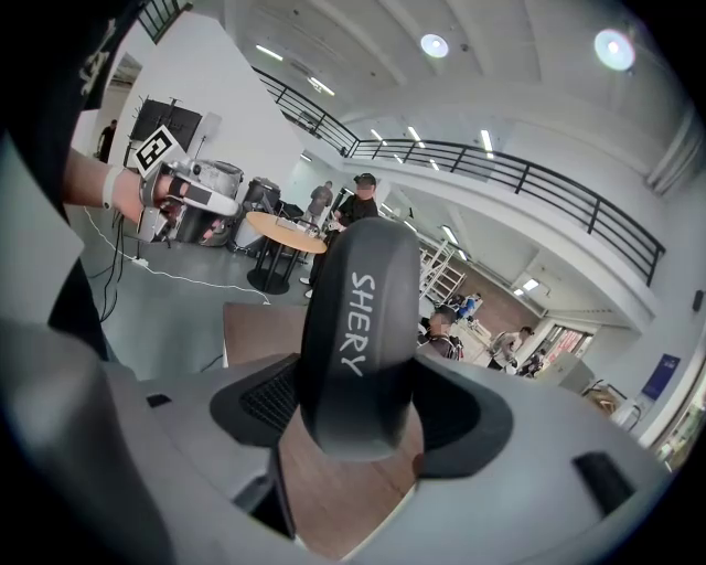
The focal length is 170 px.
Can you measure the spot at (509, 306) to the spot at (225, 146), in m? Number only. 8.60
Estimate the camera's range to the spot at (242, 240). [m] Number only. 2.04
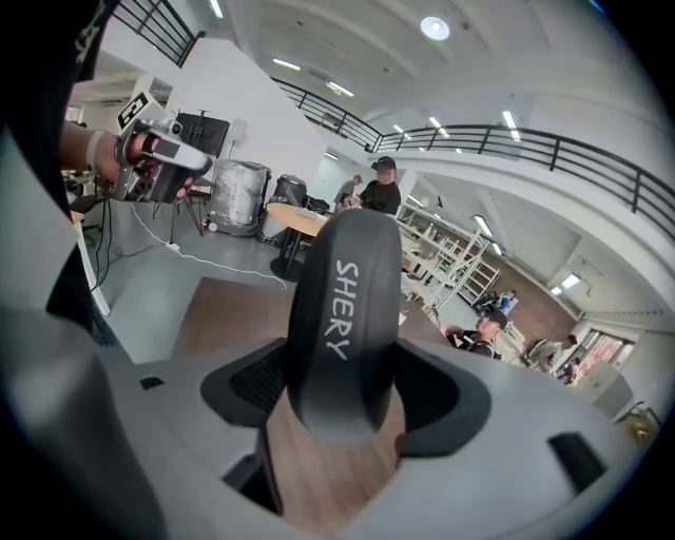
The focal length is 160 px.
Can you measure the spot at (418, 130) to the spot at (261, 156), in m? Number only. 4.07
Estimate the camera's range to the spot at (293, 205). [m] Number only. 2.24
